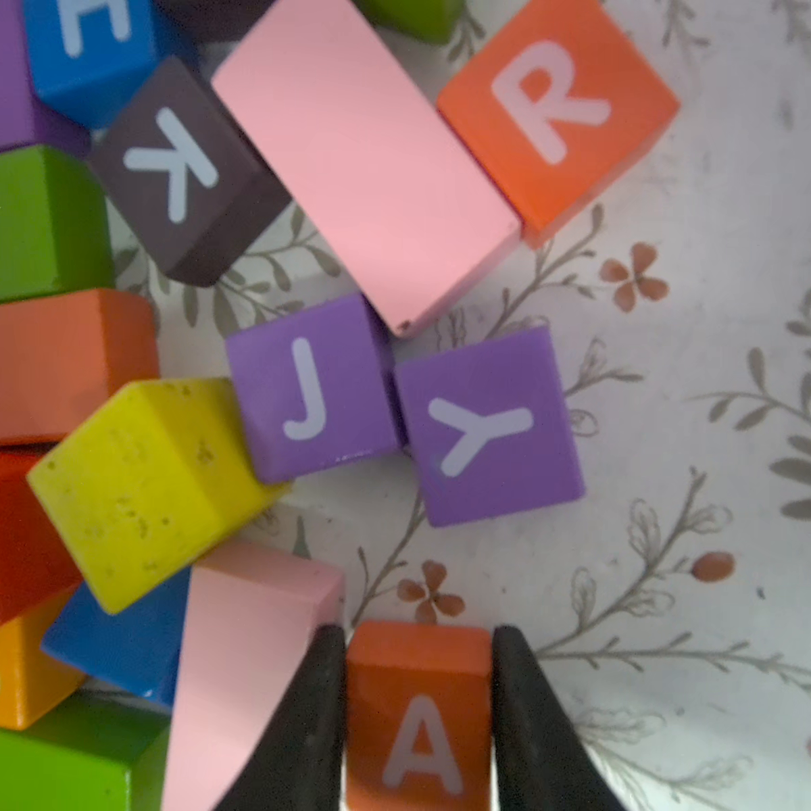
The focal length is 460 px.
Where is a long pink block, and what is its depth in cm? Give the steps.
Pixel: (399, 198)
Opposite edges: (299, 203), (430, 104)
Size in the image = sqrt((430 - 299)^2 + (203 - 104)^2) = 164 px
True size: about 2.9 cm
Distance = focal length * true size / size in the image = 460 * 2.9 / 164 = 8.1 cm
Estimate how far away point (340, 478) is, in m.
0.10
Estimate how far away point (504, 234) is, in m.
0.08
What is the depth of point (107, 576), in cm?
8.6
